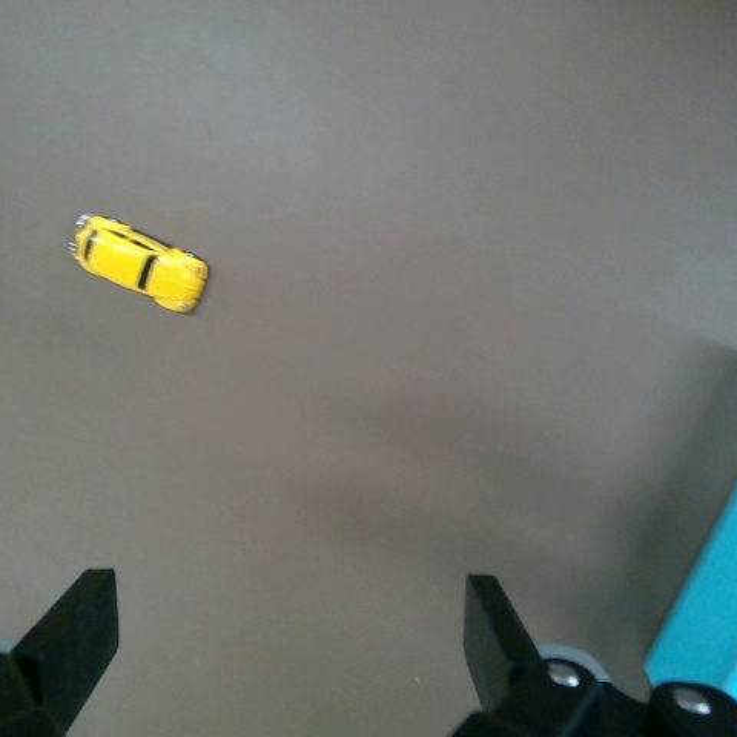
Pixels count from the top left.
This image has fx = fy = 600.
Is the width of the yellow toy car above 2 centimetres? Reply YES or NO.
YES
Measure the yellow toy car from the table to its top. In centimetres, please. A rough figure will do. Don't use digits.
Four centimetres
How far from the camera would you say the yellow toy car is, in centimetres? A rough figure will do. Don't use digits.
Forty-six centimetres
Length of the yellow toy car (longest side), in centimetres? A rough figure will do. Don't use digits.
Eleven centimetres
